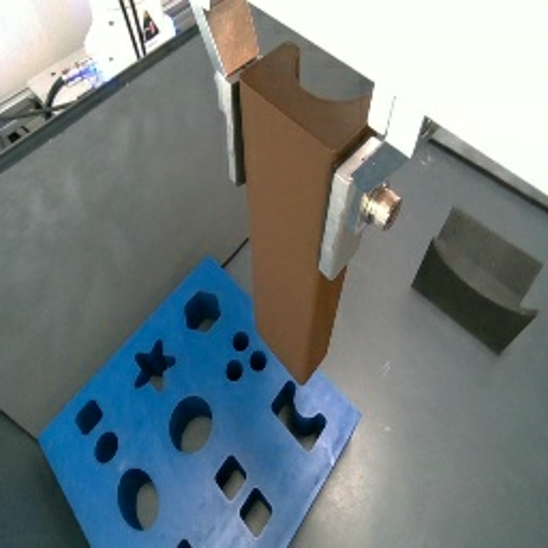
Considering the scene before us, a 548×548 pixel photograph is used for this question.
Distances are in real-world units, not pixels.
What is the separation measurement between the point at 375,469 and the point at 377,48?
1.151 ft

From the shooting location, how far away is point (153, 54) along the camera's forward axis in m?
0.456

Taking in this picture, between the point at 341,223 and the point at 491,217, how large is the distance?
0.501 m

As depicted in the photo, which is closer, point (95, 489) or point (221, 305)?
point (95, 489)

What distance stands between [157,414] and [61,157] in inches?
9.14

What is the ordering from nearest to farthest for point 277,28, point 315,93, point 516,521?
point 516,521
point 277,28
point 315,93

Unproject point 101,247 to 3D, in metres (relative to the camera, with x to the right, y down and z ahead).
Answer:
(-0.191, -0.025, 0.385)

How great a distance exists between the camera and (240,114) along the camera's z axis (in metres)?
0.142

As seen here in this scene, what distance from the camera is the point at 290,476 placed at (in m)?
0.309

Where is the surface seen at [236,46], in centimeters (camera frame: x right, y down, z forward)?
(-1.2, -6.5, 12.6)

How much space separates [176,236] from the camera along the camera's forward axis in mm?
432

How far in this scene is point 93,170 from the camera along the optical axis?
378mm

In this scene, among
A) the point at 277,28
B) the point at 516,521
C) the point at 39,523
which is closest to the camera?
the point at 39,523

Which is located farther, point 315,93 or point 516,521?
point 315,93

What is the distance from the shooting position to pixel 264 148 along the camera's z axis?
0.134 meters

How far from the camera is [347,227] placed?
12.3 cm

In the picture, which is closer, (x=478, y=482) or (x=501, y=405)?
(x=478, y=482)

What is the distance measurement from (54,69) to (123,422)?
651 millimetres

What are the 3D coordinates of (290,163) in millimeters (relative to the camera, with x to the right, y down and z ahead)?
(8, -32, 126)

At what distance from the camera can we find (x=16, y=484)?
0.982 ft

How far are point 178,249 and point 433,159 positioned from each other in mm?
433

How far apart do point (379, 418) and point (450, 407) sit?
0.083m

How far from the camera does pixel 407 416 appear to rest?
0.380m
